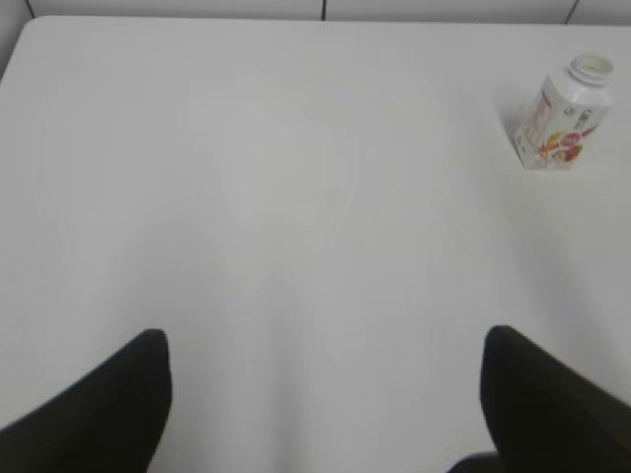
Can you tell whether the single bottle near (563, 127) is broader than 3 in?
no

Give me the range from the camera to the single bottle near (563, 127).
40.9 cm

